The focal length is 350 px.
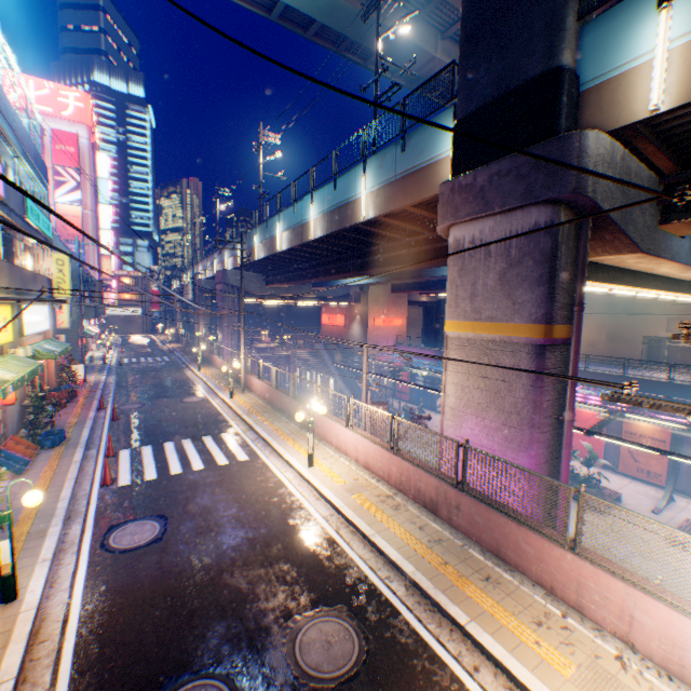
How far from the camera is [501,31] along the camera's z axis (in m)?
8.80

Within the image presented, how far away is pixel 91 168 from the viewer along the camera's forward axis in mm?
45906

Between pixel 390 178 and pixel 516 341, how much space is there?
857 cm

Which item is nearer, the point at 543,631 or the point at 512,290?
the point at 543,631

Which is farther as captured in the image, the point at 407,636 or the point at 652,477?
the point at 652,477

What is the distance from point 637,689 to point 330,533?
5.84 meters

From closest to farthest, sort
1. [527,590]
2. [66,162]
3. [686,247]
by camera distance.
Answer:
[527,590], [686,247], [66,162]

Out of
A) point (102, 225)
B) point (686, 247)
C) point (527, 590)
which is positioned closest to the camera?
point (527, 590)

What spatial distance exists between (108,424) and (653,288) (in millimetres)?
24073

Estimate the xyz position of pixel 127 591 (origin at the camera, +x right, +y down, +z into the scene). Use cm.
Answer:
(-425, 480, 675)

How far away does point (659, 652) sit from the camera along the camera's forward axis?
17.2 ft

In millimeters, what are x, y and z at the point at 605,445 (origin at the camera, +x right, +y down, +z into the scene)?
(19353, 7443, 25750)

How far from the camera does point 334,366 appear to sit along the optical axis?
42625 millimetres

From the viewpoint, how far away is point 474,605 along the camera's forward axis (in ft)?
20.8

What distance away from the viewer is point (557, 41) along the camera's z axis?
7750 millimetres

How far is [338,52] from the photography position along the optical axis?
25781 millimetres

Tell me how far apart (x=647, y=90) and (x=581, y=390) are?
17.7 metres

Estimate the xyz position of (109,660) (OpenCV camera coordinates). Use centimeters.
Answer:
(-370, 494, 542)

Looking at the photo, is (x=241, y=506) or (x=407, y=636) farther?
(x=241, y=506)

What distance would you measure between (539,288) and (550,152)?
3.02 meters

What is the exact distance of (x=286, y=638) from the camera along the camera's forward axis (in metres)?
5.84

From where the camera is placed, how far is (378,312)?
44.2 m

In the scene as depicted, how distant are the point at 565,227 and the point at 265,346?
44.8 metres
